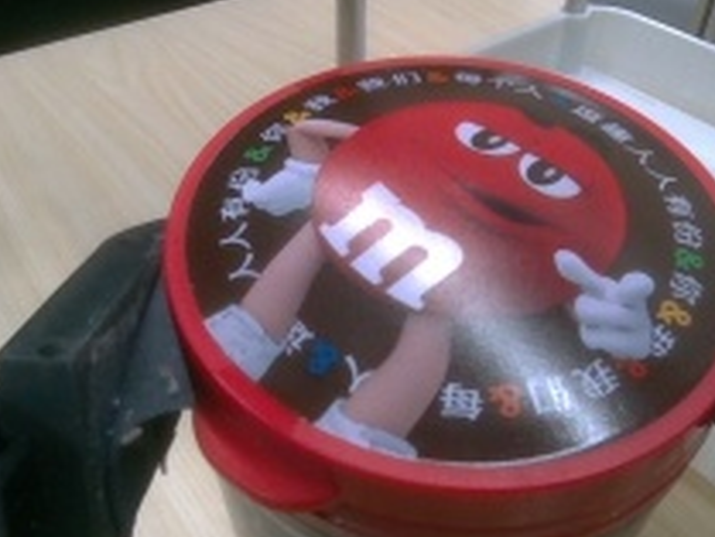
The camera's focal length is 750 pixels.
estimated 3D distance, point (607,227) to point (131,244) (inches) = 2.2
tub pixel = (453,316)
